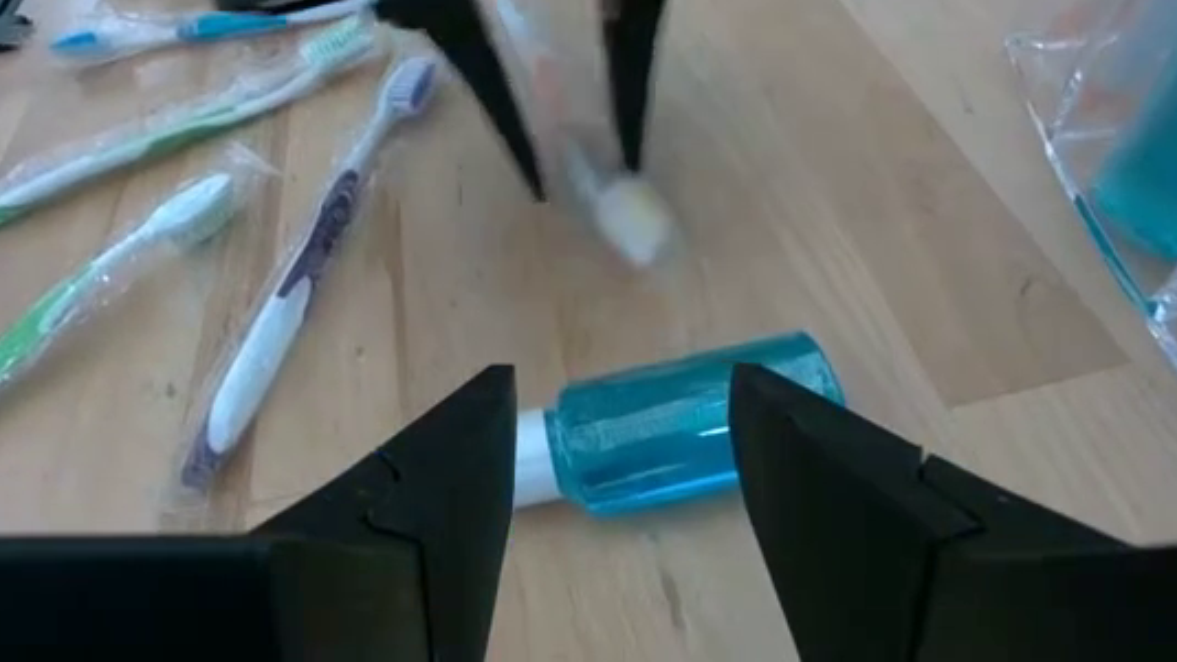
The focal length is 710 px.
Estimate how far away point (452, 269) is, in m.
0.23
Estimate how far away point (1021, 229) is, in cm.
20.8
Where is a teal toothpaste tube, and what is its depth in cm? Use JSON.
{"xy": [672, 447], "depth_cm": 16.7}
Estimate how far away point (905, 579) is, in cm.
6.2
